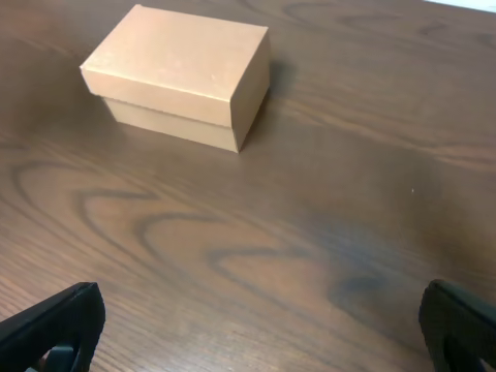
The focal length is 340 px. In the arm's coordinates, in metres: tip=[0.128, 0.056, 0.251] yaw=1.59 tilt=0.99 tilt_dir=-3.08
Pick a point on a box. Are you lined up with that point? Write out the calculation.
Box: at (176, 68)
Going straight down, the gripper lands at: (277, 367)
Gap right in the image ≈ -0.108 m
Gap up in the image ≈ 0.299 m
Image right, in the arm's axes = (cos(yaw), sin(yaw)) = (cos(1.59), sin(1.59)) = (-0.019, 1.000)
Image up, in the arm's axes = (-sin(yaw), cos(yaw)) = (-1.000, -0.019)
Move = gap right × image right + gap up × image up = -0.108 × (-0.019, 1.000) + 0.299 × (-1.000, -0.019) = (-0.297, -0.114) m
Goal = tip + move = (0.128, 0.056) + (-0.297, -0.114) = (-0.169, -0.058) m
Length of the move = √((-0.297)² + (-0.114)²) = 0.318 m
Lined up (within 0.02 m)? 0.318 ≥ 0.02, so no
